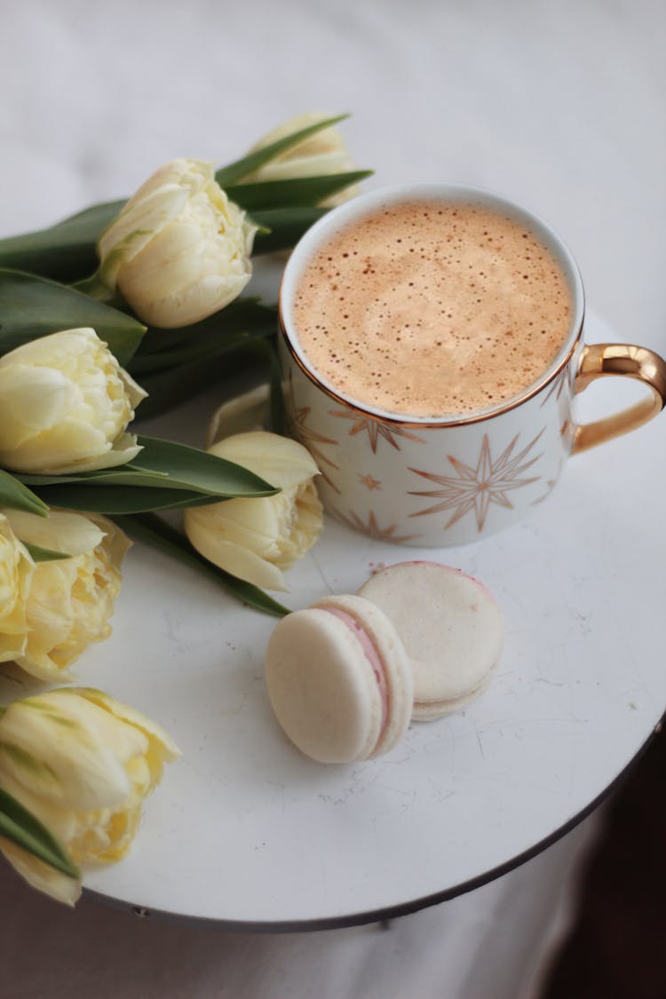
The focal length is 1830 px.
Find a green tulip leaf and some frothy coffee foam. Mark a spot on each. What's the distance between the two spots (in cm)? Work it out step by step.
Green tulip leaf: pixel (154, 479), depth ~ 50.7 cm
Frothy coffee foam: pixel (432, 310), depth ~ 54.0 cm
Difference in the image plane ~ 9.3 cm
Depth difference = 54.0 - 50.7 = 3.3 cm
Straight-line distance = sqrt(difference in the image plane**2 + depth difference**2) = sqrt(9.3**2 + 3.3**2) = 9.9 cm
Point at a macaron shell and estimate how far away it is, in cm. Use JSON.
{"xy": [390, 662], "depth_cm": 49.5}
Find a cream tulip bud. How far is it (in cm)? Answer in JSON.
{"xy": [177, 246], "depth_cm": 51.2}
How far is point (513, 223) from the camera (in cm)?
55.3
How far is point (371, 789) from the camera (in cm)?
51.1
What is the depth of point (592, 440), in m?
0.559
